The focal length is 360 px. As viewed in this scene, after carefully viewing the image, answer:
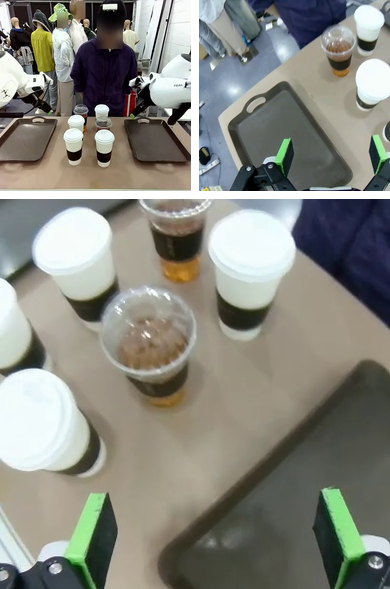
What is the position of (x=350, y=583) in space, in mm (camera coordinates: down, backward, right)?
(49, -77, 39)

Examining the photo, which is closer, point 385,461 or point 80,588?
point 80,588

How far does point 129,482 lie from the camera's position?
428 millimetres

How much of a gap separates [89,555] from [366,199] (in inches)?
21.12

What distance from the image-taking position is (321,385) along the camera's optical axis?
0.464 m

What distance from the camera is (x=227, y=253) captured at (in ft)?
1.111

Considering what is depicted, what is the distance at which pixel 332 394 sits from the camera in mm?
431

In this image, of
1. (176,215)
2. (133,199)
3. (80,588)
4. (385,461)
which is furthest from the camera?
(133,199)

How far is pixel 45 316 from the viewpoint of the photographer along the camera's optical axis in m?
0.514

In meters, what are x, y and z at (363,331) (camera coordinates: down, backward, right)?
(-0.095, -0.493, 0.251)

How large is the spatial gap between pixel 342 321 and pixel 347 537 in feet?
1.521

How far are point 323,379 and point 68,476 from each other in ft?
1.176

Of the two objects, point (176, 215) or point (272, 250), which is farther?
point (176, 215)

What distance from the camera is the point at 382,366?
442 millimetres

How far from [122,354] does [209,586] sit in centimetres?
27.9

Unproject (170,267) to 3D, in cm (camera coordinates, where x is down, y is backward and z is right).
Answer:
(-18.0, -49.4, -3.7)

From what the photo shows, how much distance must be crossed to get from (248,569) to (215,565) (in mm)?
39

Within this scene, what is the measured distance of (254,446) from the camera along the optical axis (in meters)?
0.438

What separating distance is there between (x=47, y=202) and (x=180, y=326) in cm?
51.5

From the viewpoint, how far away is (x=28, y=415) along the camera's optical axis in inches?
11.22

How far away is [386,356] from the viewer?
478mm

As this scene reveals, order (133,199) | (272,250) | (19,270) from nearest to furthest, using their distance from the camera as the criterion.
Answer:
(272,250), (19,270), (133,199)

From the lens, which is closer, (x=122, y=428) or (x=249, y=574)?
(x=249, y=574)
